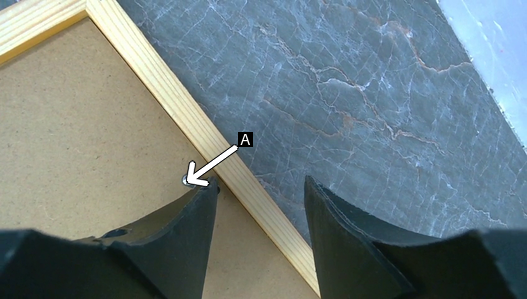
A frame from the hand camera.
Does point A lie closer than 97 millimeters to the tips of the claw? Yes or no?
Yes.
